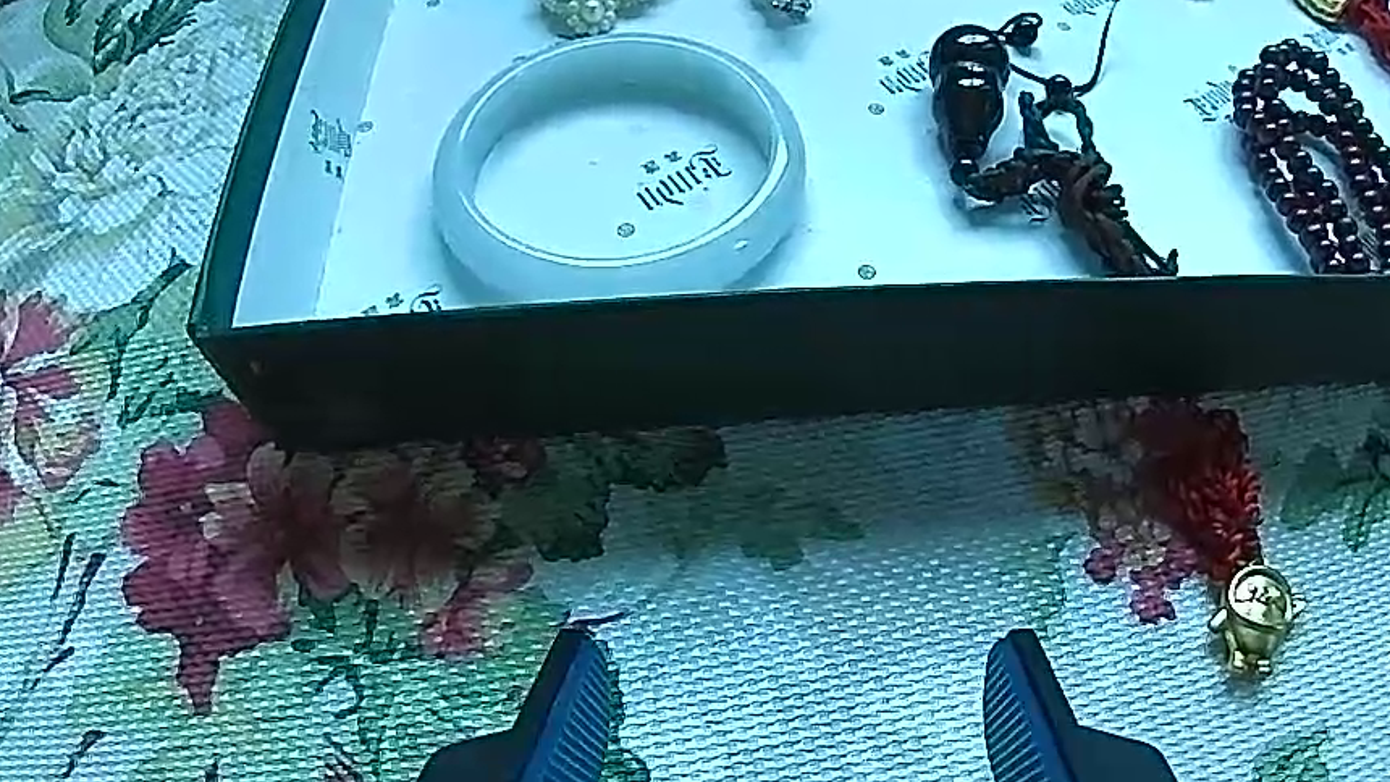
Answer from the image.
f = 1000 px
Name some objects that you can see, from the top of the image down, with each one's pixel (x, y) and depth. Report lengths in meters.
1. pale jade bangle: [703, 76]; 0.190 m
2. red tassel gold charm: [1206, 483]; 0.153 m

